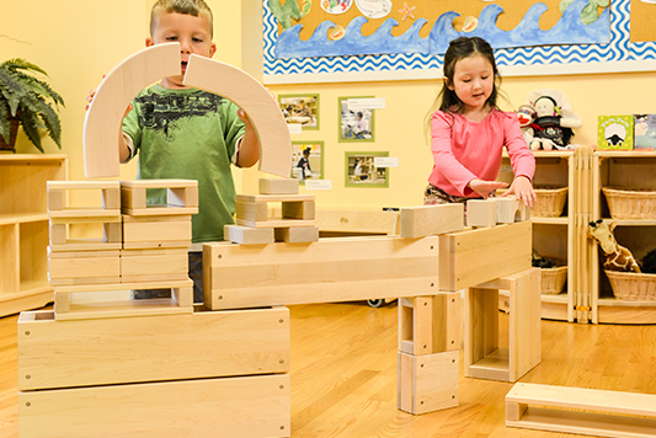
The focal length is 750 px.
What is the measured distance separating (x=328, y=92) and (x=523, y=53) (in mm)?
1198

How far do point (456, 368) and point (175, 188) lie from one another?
1.06 m

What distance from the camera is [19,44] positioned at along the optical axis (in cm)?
445

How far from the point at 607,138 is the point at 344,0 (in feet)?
5.80

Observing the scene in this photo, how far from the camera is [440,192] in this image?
2.93 m

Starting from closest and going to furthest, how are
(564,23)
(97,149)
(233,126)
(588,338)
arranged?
(97,149)
(233,126)
(588,338)
(564,23)

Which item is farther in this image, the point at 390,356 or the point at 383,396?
the point at 390,356

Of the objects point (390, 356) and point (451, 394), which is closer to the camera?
point (451, 394)

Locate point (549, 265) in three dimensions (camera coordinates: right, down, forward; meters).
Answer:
(1.17, 0.24, 3.95)

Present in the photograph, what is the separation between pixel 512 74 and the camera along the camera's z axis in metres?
4.22

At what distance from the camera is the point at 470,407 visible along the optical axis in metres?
2.39

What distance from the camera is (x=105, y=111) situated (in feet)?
6.13

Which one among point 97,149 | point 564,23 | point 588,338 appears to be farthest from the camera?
point 564,23

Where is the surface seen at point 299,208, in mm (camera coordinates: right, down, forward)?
(-79, -29, 2083)

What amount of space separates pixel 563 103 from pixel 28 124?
290cm

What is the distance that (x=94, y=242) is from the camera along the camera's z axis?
1.89 meters

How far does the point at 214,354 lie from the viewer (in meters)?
1.98

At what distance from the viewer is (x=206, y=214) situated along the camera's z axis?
223 centimetres

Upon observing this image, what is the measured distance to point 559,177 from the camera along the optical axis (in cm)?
427

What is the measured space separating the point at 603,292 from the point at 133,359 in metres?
2.92

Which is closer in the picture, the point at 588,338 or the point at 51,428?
the point at 51,428

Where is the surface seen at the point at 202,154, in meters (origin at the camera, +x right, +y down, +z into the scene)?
(-0.37, -0.19, 2.23)

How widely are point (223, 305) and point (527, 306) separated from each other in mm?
1322
